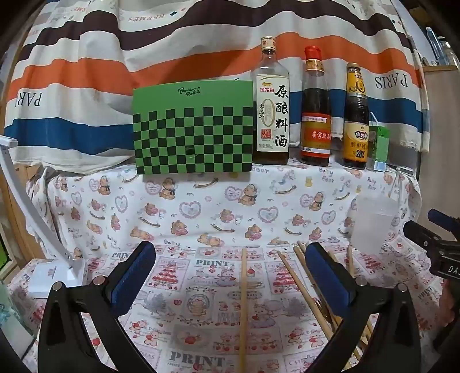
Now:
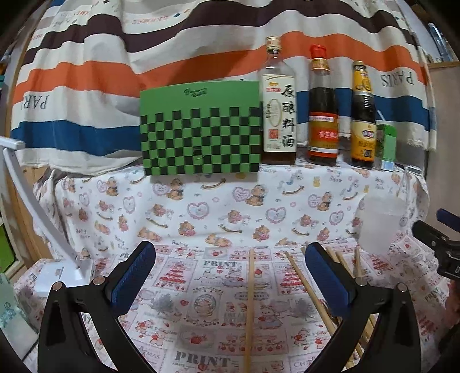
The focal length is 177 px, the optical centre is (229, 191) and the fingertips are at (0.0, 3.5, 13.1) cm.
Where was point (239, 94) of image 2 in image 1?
[233, 94]
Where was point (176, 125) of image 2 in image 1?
[169, 124]
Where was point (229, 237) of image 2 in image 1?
[222, 236]
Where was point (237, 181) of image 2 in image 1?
[230, 180]
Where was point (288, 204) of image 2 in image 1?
[280, 203]
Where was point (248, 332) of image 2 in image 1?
[242, 331]
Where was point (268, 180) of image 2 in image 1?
[260, 180]
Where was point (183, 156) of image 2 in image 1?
[176, 155]
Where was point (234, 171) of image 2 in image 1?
[226, 171]
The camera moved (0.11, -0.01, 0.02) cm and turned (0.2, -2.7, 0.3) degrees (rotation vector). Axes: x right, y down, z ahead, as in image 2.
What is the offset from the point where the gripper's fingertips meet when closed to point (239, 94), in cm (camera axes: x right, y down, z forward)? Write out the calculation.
In image 1: (233, 94)
Lens distortion: too large to triangulate
Depth: about 21.3 cm
Right of the camera: about 1.5 cm
Down from the camera: about -13.1 cm
From the fingertips = (right, down, depth) - fingertips = (1.5, -13.1, 21.3) - (0.0, 3.5, 13.1) = (1.5, -16.6, 8.2) cm
Between the fingers? no
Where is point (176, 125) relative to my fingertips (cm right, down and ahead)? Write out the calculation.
In image 1: (169, 124)
Lens distortion: small
Corrected for the turn = (169, 124) rotated by (-0.2, 2.7, -0.3) degrees = (178, 126)
Disparity in x = 178 - 176 = 2 px, too small to triangulate
Depth: about 22.6 cm
Right of the camera: about -7.3 cm
Down from the camera: about -9.2 cm
From the fingertips = (right, down, depth) - fingertips = (-7.3, -9.2, 22.6) - (0.0, 3.5, 13.1) = (-7.3, -12.7, 9.5) cm
Between the fingers? no
